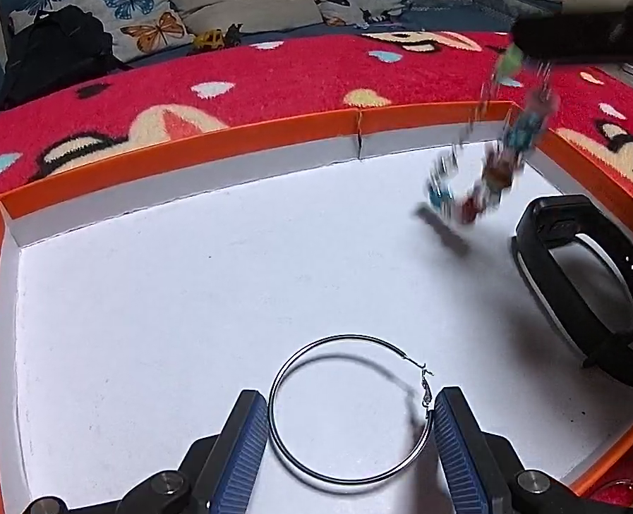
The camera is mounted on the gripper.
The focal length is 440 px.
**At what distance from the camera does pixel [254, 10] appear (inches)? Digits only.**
56.0

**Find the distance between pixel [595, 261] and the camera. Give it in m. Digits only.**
0.188

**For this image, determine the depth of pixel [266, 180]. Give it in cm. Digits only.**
21.1

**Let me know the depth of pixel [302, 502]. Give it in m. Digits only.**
0.109

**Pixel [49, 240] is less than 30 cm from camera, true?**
yes

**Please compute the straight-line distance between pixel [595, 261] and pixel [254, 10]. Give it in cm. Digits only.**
158.6

